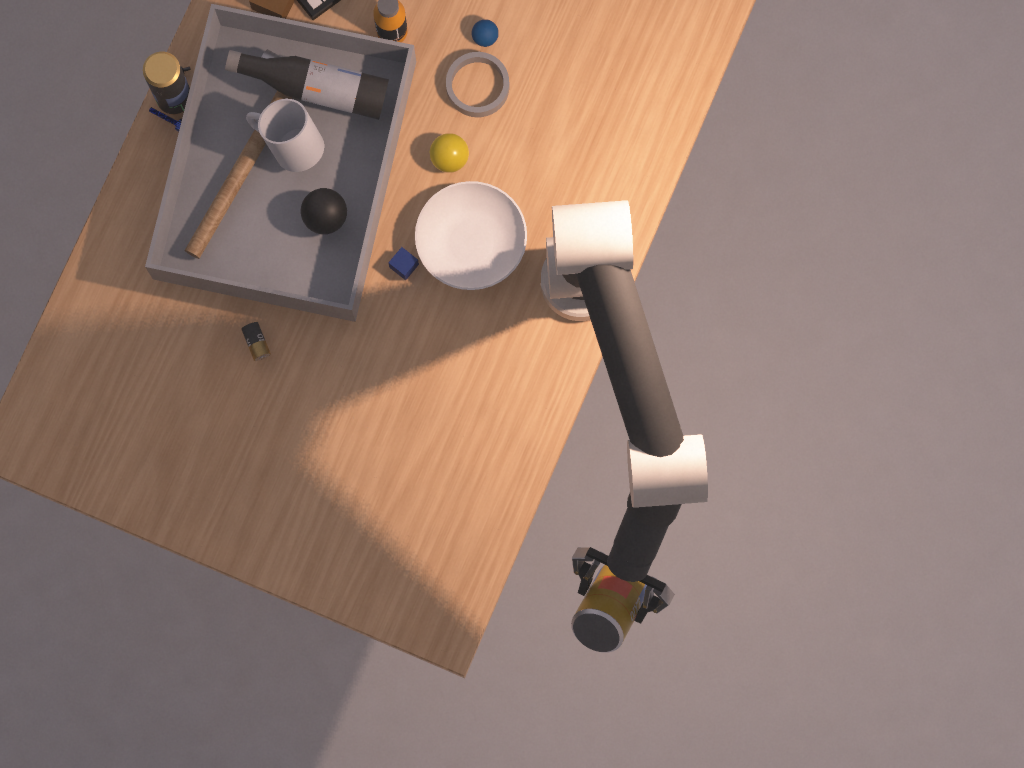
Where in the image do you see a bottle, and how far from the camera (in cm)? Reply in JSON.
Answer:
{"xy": [315, 82], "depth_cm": 350.0}

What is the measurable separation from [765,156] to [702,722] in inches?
40.84

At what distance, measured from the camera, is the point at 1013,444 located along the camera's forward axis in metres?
4.385

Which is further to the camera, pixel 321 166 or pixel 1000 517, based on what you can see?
pixel 1000 517

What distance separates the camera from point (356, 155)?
11.710ft

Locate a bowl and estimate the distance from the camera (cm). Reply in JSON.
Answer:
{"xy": [471, 235], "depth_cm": 354.4}

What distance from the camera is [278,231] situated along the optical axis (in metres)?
3.548

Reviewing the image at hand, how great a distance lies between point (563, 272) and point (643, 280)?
142.0cm

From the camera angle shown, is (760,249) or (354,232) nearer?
(354,232)

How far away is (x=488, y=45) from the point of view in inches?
141.05

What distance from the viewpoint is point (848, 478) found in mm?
4375

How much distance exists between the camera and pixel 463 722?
4.294 metres

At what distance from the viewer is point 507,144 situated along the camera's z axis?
3.574m

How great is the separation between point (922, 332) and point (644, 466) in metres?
1.473

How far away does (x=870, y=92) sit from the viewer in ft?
14.813

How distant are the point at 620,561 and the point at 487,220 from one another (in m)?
0.605

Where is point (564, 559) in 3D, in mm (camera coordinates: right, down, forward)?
(93, 311, 4349)

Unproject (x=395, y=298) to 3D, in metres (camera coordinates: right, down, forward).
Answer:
(-0.168, -0.123, 3.530)

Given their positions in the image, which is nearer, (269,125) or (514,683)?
(269,125)
